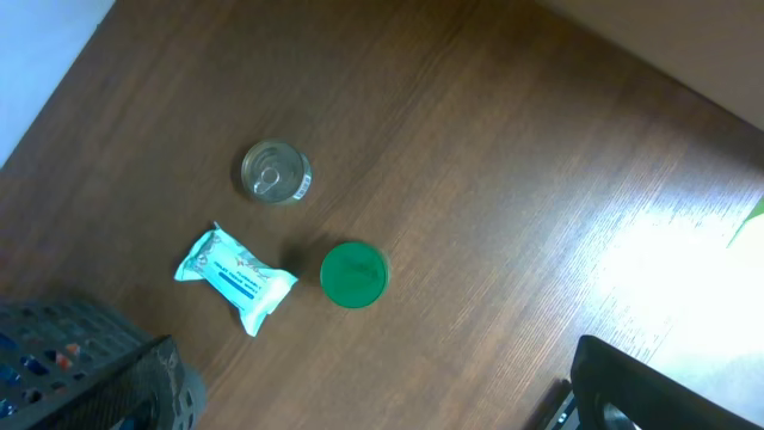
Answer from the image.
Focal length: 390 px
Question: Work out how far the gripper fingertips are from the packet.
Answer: Approximately 14.6 in.

